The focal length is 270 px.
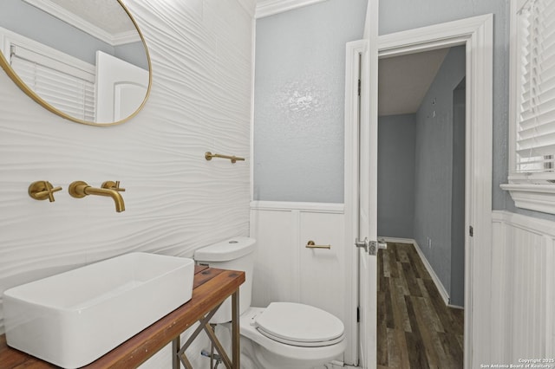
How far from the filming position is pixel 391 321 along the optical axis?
2.22 meters

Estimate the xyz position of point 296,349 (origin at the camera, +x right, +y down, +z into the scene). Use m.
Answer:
(0.08, 0.75, 1.24)

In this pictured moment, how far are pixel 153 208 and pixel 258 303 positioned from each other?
115 centimetres

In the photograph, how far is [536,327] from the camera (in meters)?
1.10

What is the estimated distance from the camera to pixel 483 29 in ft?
4.82

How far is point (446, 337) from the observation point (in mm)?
2002

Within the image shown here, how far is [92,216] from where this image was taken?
903mm

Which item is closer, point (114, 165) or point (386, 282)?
point (114, 165)

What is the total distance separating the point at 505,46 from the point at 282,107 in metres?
1.27

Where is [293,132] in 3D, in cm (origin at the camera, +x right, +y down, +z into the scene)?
(11, -35, 187)

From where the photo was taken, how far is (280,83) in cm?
190

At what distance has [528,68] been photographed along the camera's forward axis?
1.24m

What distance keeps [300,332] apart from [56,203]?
1.11 m

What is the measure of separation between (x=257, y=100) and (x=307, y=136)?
1.52 feet

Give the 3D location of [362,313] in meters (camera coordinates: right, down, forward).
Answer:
(0.48, 0.73, 1.54)

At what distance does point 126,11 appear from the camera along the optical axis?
3.26ft

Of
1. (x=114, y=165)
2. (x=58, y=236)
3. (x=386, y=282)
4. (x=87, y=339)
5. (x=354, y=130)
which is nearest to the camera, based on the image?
(x=87, y=339)

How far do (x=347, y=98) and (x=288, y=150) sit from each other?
504mm

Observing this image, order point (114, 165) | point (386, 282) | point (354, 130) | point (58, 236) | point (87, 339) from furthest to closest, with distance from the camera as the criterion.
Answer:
1. point (386, 282)
2. point (354, 130)
3. point (114, 165)
4. point (58, 236)
5. point (87, 339)

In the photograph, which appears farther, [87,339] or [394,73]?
[394,73]

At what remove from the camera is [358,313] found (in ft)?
5.65

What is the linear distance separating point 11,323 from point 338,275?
60.3 inches

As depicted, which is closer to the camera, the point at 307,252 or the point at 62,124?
the point at 62,124
